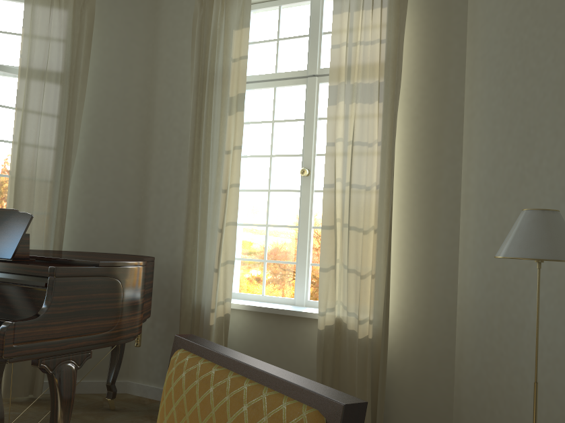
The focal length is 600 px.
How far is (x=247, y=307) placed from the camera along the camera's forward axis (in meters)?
4.52

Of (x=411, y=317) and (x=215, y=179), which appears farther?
(x=215, y=179)

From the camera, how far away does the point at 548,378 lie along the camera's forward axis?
10.0ft

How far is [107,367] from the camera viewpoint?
16.5 feet

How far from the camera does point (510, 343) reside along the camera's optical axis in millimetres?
3354

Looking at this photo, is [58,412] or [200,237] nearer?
[58,412]

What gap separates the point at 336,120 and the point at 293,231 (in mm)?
1043

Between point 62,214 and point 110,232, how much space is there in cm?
46

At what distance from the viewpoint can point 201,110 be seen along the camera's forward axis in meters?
4.72

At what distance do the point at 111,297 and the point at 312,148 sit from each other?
2.18m

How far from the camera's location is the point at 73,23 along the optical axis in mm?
4905

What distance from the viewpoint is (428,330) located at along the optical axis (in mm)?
3930

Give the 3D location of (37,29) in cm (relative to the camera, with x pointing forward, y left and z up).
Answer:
(477, 199, 148)

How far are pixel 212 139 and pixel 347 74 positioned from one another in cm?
120

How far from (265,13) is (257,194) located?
1.57 meters

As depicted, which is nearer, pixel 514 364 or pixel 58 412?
pixel 58 412

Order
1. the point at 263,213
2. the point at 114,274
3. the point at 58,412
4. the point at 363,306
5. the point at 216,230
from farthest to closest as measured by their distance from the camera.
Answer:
1. the point at 263,213
2. the point at 216,230
3. the point at 363,306
4. the point at 114,274
5. the point at 58,412

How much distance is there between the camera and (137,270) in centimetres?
338

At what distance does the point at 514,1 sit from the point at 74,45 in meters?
3.36

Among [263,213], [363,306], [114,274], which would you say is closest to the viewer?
[114,274]

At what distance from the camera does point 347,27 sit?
418 centimetres

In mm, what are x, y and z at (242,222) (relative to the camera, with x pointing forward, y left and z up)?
(5027, 336, -90)

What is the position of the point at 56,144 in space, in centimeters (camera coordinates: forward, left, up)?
(480, 183, 55)
